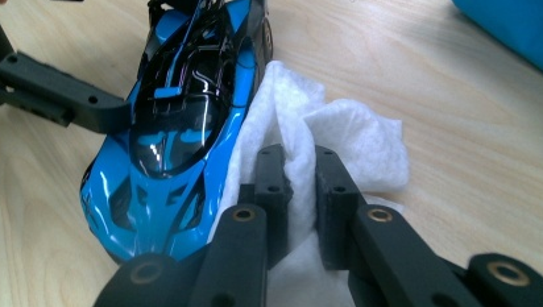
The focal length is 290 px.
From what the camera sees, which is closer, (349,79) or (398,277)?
(398,277)

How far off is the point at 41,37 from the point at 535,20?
1.080 feet

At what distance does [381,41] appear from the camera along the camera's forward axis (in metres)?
0.153

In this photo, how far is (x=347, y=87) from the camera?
5.53 inches

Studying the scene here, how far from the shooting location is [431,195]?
10.4 centimetres

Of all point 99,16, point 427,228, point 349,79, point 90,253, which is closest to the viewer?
point 427,228

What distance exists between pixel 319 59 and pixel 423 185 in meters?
0.085

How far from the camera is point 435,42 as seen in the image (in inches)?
5.69

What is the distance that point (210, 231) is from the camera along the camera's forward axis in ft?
0.274

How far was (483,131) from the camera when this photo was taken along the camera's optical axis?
0.114 m

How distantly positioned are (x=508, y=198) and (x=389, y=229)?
0.068 metres

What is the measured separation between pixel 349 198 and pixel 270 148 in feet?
0.100

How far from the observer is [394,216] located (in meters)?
0.065

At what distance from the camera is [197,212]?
0.311 ft

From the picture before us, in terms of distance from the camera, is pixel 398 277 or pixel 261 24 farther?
pixel 261 24

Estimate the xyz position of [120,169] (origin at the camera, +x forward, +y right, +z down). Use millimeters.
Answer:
(111, -59, 6)

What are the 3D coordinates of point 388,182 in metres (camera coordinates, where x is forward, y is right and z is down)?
(0.090, 0.037, 0.009)

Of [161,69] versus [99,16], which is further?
[99,16]

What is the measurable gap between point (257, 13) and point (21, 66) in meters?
0.103

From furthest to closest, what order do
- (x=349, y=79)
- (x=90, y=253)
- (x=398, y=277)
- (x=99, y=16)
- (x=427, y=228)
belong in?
(x=99, y=16) → (x=349, y=79) → (x=90, y=253) → (x=427, y=228) → (x=398, y=277)

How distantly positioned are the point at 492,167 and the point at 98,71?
0.744 ft

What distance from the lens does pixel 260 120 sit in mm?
92

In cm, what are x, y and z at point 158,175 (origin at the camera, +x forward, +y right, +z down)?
(10.6, -4.2, 0.8)
